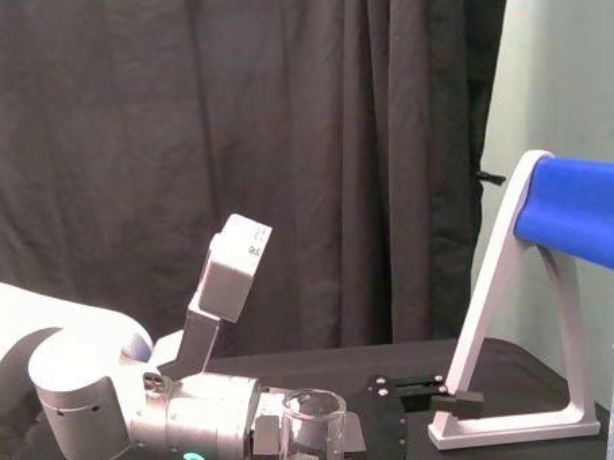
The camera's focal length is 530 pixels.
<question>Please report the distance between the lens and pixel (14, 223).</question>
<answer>123.8 cm</answer>
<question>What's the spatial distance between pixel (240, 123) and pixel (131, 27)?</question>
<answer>30.9 cm</answer>
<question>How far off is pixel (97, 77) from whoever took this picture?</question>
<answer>115.0 cm</answer>
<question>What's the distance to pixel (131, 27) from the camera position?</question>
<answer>112.2 cm</answer>
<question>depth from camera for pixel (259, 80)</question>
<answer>112.2 cm</answer>
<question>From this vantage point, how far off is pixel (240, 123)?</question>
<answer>114.4 cm</answer>
